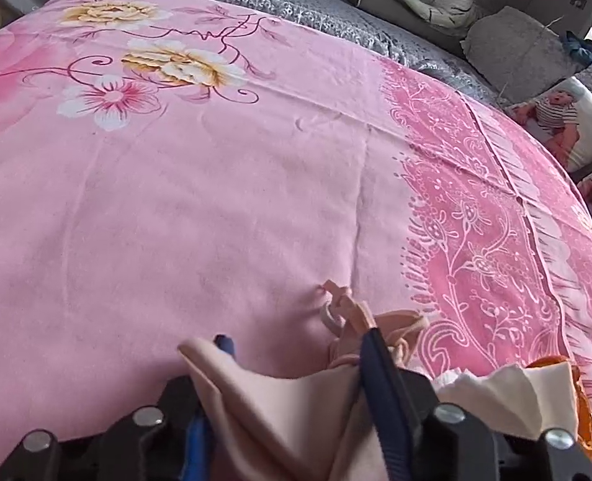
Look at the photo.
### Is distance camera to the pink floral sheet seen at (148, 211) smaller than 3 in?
no

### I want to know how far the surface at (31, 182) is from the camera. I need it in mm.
~144 mm

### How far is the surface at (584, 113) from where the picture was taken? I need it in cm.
~102.7 cm

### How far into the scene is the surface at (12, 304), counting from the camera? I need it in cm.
~10.7 cm

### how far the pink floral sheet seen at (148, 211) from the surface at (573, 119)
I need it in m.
~1.436 m

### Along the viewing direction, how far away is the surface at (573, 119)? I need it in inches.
~41.0 in

